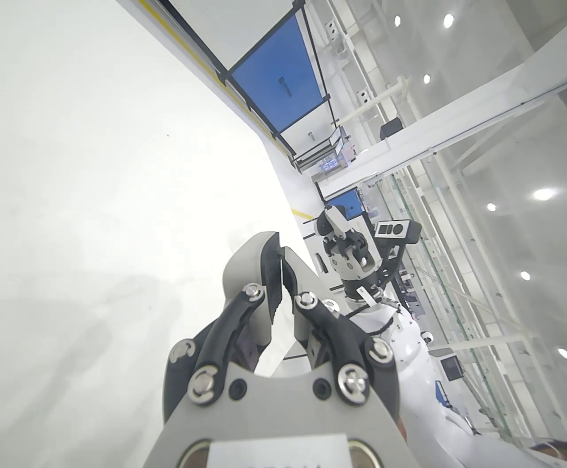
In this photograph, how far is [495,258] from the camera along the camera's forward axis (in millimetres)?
3445

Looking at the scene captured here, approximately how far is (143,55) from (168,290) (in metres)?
0.34

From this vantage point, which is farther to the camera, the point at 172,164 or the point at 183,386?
the point at 172,164

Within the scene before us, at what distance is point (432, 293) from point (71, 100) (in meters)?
5.98

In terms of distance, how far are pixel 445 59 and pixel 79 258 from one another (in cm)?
455.9

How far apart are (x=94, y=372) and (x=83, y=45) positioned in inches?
12.32

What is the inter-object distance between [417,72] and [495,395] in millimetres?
6219

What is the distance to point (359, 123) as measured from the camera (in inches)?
159.88

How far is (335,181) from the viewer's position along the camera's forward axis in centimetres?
347.7

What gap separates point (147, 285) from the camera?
0.586 ft

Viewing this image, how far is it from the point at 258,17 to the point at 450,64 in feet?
9.55

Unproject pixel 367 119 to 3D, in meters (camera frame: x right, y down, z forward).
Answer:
(1.781, -2.559, 4.048)

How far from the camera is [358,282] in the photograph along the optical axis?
31.5 centimetres

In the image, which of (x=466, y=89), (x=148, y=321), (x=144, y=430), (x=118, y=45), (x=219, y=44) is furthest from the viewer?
(x=466, y=89)

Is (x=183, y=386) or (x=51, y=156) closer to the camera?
(x=183, y=386)

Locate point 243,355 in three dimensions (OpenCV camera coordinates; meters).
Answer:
(-0.015, 0.045, 0.083)

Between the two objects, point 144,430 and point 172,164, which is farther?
point 172,164

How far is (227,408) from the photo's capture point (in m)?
0.06

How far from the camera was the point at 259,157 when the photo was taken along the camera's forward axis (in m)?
0.58

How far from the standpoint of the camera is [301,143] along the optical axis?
141.57 inches

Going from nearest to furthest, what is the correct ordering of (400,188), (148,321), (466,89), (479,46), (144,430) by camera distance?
1. (144,430)
2. (148,321)
3. (479,46)
4. (466,89)
5. (400,188)

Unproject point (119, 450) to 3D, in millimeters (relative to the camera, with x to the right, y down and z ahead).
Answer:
(-101, 128, 119)

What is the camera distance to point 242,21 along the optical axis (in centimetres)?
164.5
